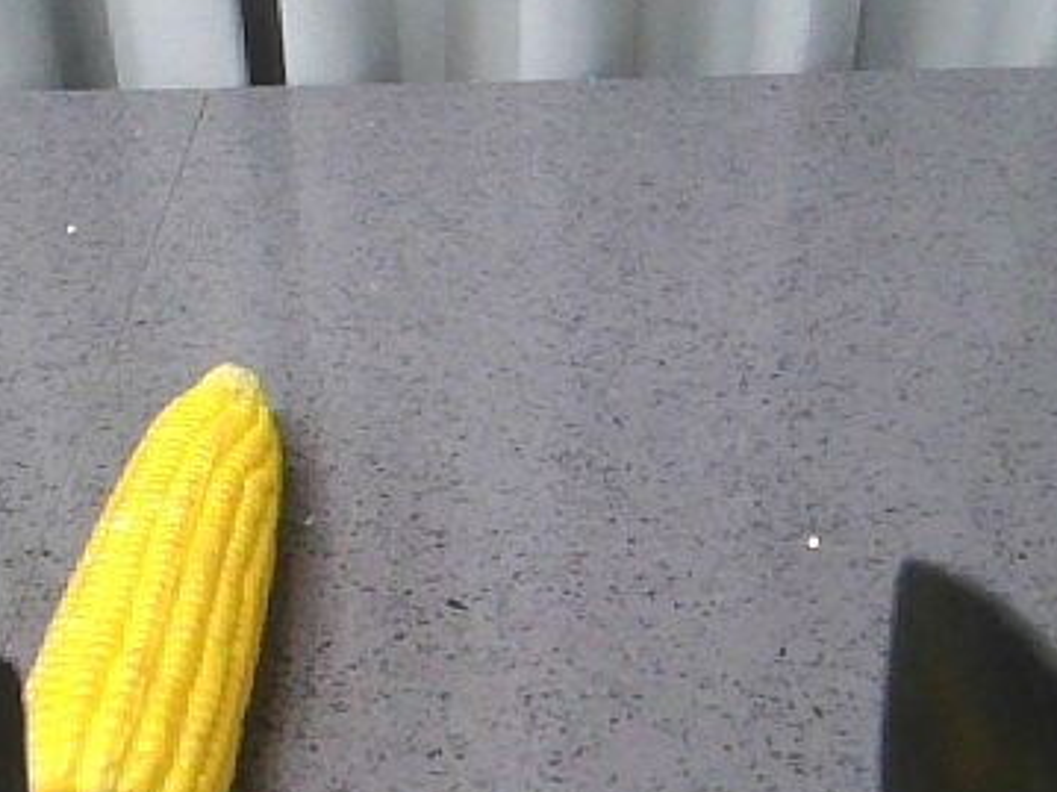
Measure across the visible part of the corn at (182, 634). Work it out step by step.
True size ≈ 4.9 cm
Edges: (59, 608), (257, 650)
Apparent size = √((257 − 59)² + (650 − 608)²) = 202 px
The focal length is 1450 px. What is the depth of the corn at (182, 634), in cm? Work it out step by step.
Depth = focal length × true size ÷ apparent size = 1450 × 4.9 ÷ 202 = 35.2 cm
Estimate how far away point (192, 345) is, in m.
0.522
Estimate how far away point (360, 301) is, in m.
0.543
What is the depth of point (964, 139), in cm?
64.0
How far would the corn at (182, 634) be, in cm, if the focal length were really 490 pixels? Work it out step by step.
Depth = focal length × true size ÷ apparent size = 490 × 4.9 ÷ 202 = 11.9 cm
